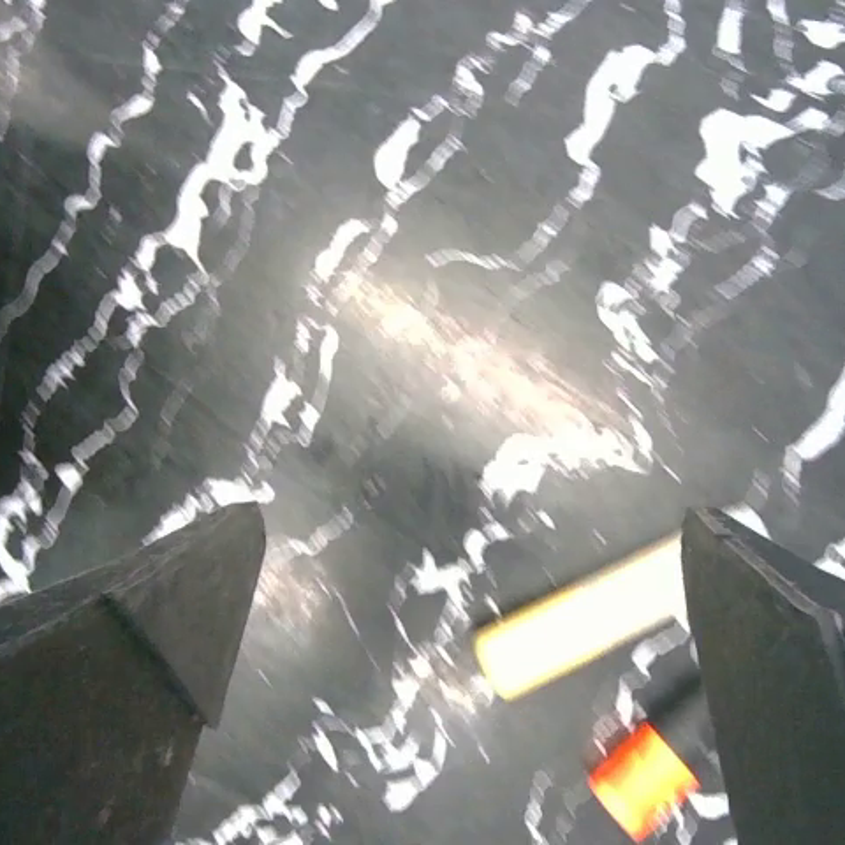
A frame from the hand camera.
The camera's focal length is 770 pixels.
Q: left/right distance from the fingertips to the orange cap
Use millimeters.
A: right: 59 mm
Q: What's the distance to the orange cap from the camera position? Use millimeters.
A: 285 mm
